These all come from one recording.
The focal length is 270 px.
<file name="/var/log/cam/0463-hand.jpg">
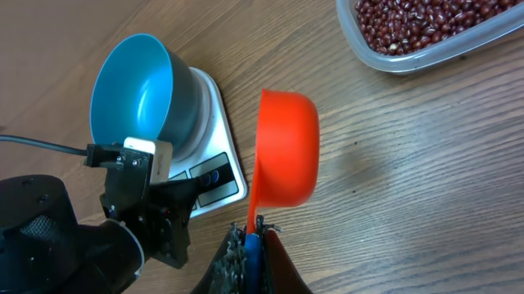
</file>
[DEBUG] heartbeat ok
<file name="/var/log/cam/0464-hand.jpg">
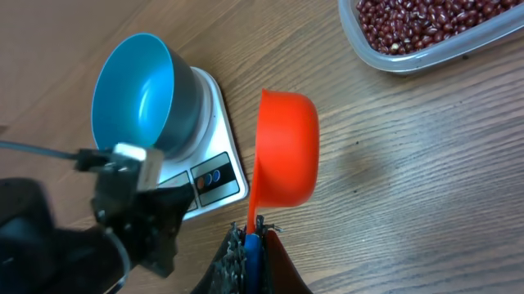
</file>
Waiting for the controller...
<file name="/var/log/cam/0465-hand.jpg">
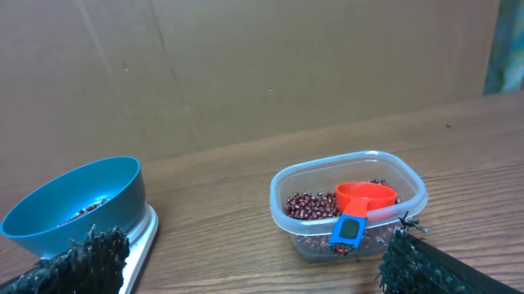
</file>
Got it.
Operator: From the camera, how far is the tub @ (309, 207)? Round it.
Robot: 0.33m
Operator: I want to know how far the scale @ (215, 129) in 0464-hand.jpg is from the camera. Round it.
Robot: 0.35m
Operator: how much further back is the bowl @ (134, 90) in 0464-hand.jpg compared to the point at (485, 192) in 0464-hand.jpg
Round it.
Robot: 0.17m
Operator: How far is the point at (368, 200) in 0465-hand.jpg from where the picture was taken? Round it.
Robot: 0.27m
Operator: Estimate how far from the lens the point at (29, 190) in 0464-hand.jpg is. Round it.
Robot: 0.18m
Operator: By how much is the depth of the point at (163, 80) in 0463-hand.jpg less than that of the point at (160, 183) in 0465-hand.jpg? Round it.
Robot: 0.16m
